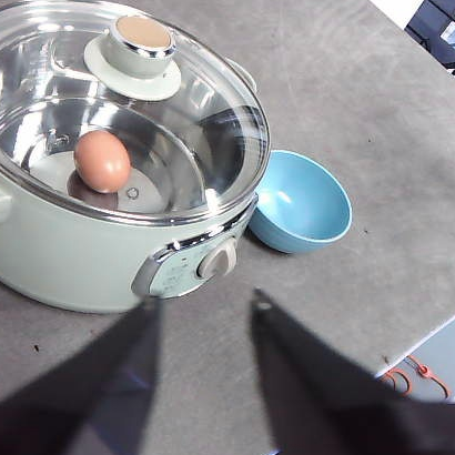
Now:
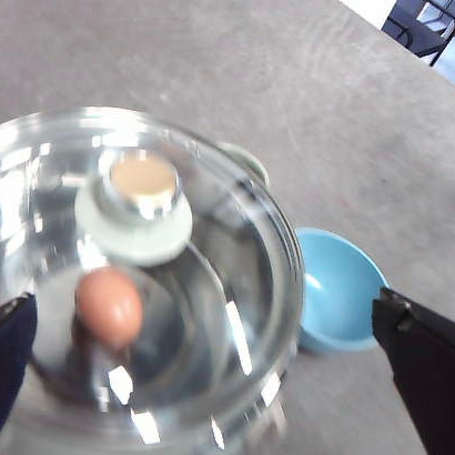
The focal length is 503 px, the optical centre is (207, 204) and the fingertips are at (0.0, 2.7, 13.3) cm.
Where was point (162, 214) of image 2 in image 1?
[155, 57]
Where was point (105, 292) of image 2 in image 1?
[101, 146]
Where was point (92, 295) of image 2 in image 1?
[89, 148]
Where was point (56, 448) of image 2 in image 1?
[47, 218]
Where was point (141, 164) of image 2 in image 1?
[143, 20]
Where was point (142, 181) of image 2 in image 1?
[142, 32]
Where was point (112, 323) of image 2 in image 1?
[103, 171]
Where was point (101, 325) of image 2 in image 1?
[94, 172]
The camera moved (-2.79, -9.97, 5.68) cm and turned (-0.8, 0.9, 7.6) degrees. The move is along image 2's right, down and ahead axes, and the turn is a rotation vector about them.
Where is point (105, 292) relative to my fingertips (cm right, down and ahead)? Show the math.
Match in image 1: (101, 146)
Lens distortion: small
Without the rotation = (101, 146) rotated by (0.8, -0.9, -7.6) degrees = (85, 154)
Shift in y = 154 - 292 = -138 px
Pixels from centre = 154 - 204 = -50 px
Depth = (focal length * move down - pixels from centre * move ahead) / shift = (503 * (-9.97) - (-50) * 5.68) / (-138) = (-5014.91 - (-284)) / (-138) = -4730.91 / (-138) = 34.3 cm
Right of the camera = (x - centre x) * depth / focal length = (105 - 207) * 34.3 / 503 = -7.0 cm
Down from the camera = (y - centre y) * depth / focal length = (292 - 204) * 34.3 / 503 = 6.0 cm
From the fingertips = (right, down, depth) - fingertips = (-7.0, 6.0, 34.3) - (0.0, 2.7, 13.3) = (-7.0, 3.3, 21.0) cm
If I closed now, would that point be between the fingertips? no
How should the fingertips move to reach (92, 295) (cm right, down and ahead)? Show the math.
Match in image 1: (89, 148)
Lens distortion: small
Without the rotation = (89, 148) rotated by (0.8, -0.9, -7.6) degrees = (74, 157)
Shift in y = 157 - 295 = -138 px
Pixels from centre = 157 - 204 = -47 px
Depth = (focal length * move down - pixels from centre * move ahead) / shift = (503 * (-9.97) - (-47) * 5.68) / (-138) = (-5014.91 - (-266.96)) / (-138) = -4747.95 / (-138) = 34.4 cm
Right of the camera = (x - centre x) * depth / focal length = (92 - 207) * 34.4 / 503 = -7.9 cm
Down from the camera = (y - centre y) * depth / focal length = (295 - 204) * 34.4 / 503 = 6.2 cm
From the fingertips = (right, down, depth) - fingertips = (-7.9, 6.2, 34.4) - (0.0, 2.7, 13.3) = (-7.9, 3.5, 21.1) cm
If I closed now, would that point be between the fingertips? no
